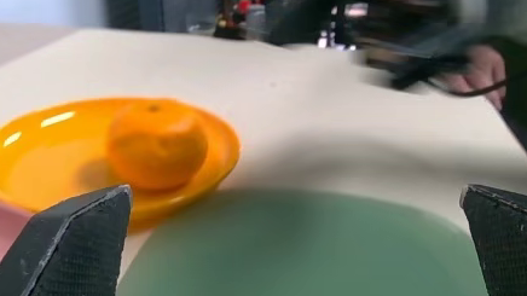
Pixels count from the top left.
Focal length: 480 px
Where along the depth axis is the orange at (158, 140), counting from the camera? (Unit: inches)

13

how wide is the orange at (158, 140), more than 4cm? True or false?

True

